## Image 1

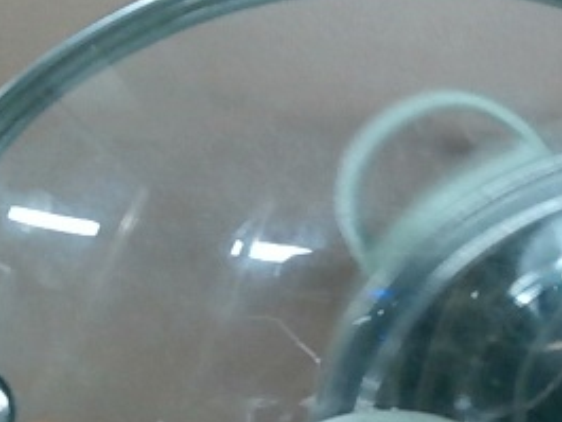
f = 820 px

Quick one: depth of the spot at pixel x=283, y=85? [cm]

Approximately 35.6 cm

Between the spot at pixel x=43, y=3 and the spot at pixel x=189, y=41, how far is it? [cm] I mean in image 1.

Approximately 9.7 cm

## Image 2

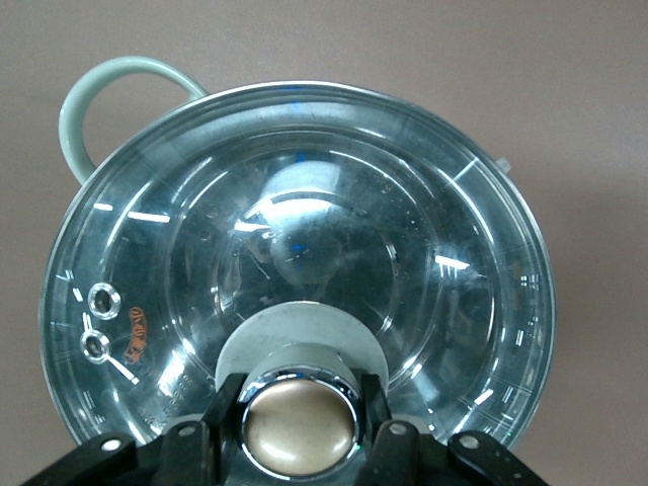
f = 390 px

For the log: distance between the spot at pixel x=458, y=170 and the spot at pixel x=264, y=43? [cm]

Approximately 18.3 cm

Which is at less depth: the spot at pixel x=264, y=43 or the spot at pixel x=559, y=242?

The spot at pixel x=264, y=43

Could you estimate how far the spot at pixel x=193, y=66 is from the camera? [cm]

Approximately 28.1 cm

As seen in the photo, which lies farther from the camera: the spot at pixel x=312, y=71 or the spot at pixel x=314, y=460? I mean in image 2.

The spot at pixel x=312, y=71

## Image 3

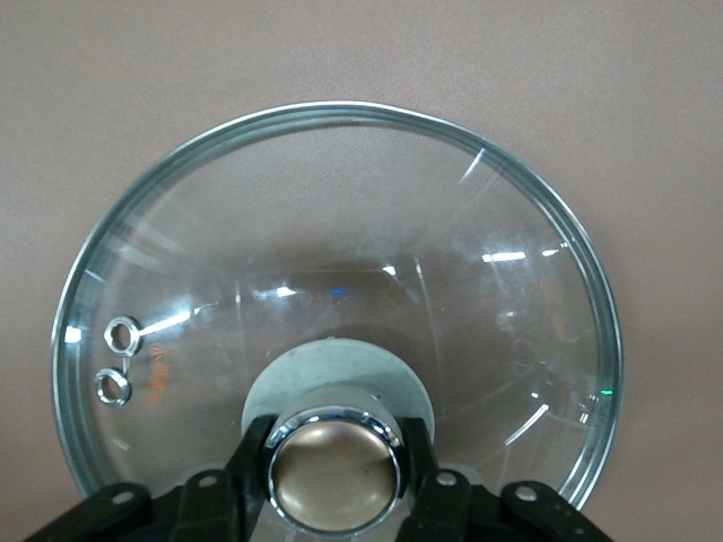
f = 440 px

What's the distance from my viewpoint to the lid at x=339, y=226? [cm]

Approximately 17.6 cm

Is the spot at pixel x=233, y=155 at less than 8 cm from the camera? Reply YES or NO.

NO

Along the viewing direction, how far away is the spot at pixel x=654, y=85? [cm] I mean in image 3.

Approximately 17.5 cm

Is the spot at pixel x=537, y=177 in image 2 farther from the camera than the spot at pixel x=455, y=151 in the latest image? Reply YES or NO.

YES

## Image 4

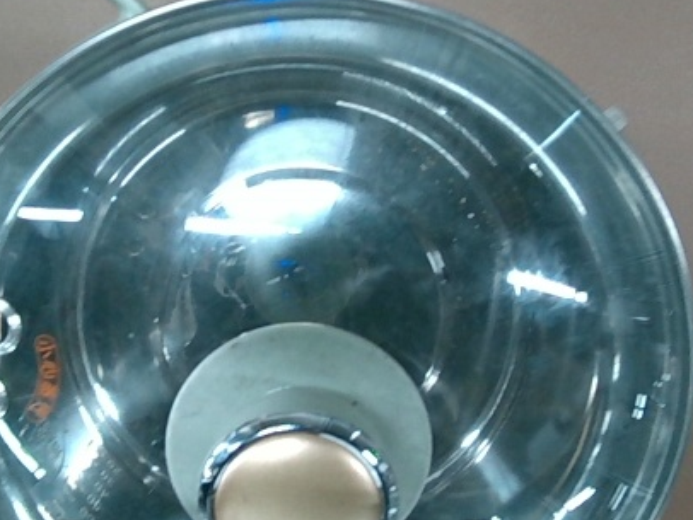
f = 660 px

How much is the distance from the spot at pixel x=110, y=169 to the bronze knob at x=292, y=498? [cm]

Approximately 11.6 cm

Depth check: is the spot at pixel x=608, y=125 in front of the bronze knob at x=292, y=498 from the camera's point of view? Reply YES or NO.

NO

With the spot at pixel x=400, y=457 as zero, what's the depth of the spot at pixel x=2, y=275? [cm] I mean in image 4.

Approximately 2.9 cm

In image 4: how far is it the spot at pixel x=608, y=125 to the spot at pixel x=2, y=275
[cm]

Approximately 18.7 cm

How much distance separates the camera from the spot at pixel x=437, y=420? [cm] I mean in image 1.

Approximately 15.2 cm

